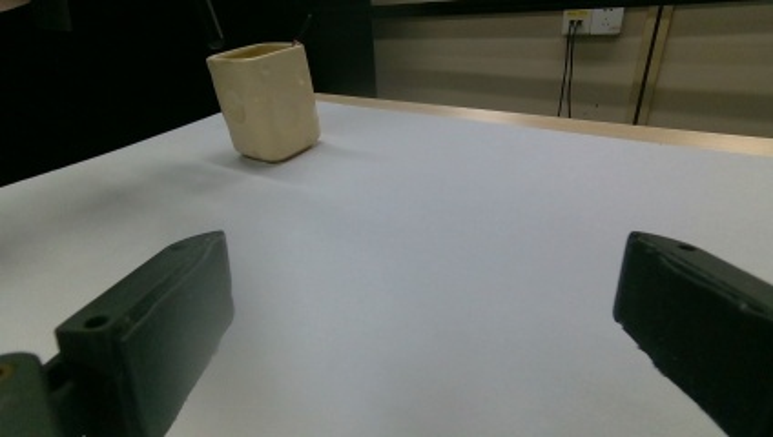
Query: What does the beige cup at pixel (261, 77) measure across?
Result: 9.6 cm
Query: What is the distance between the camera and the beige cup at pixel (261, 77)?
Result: 37.8 cm
